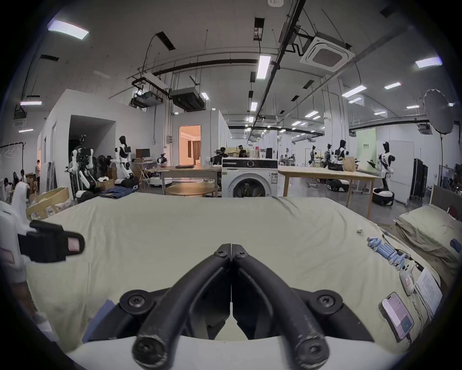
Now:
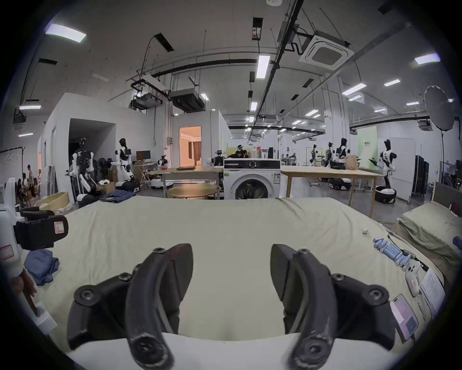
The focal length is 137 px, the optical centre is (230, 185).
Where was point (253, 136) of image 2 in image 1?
[253, 136]
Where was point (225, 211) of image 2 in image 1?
[222, 209]
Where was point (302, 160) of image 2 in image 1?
[301, 161]
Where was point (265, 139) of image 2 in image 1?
[264, 139]
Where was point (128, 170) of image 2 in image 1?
[127, 168]
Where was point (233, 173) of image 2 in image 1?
[231, 172]
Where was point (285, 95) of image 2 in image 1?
[285, 96]
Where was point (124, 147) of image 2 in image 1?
[124, 145]
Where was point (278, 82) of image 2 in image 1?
[279, 82]
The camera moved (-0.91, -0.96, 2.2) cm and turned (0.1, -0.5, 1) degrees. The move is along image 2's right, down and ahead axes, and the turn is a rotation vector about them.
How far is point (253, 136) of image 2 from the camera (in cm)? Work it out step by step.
Same point in image 1: (253, 136)
Lens distortion: small
With the camera's turn undone = (253, 136) rotated by (-0.1, 0.5, -1) degrees = (253, 136)
Disparity in x = 253 - 253 = 0 px, too small to triangulate
Estimated depth: about 763.2 cm
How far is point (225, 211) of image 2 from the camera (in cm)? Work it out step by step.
Same point in image 1: (222, 209)
Lens distortion: small
With the camera's turn undone = (222, 209) rotated by (-0.1, 0.5, -1) degrees = (224, 209)
Disparity in y = 209 - 211 = -2 px, too small to triangulate
Estimated depth: about 76.4 cm
